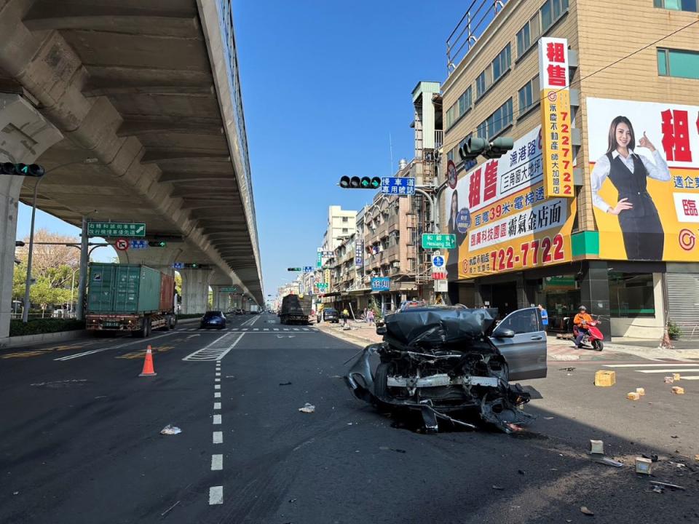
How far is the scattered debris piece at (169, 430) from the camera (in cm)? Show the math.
Edges: (161, 430), (182, 430)
Real size ≈ 27.2 cm
Apparent size = 182 - 161 = 21 px
Focal length ≈ 480 px
Depth = focal length * real size / apparent size = 480 * 27.2 / 21 = 621.7 cm
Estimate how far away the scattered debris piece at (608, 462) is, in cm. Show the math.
Edges: (594, 458), (623, 466)
Real size ≈ 31.2 cm
Apparent size = sqrt((623 - 594)^2 + (466 - 458)^2) = 30 px
Depth = focal length * real size / apparent size = 480 * 31.2 / 30 = 499.2 cm
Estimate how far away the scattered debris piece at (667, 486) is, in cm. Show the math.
Edges: (649, 482), (684, 488)
Real size ≈ 32.5 cm
Apparent size = sqrt((684 - 649)^2 + (488 - 482)^2) = 36 px
Depth = focal length * real size / apparent size = 480 * 32.5 / 36 = 433.3 cm
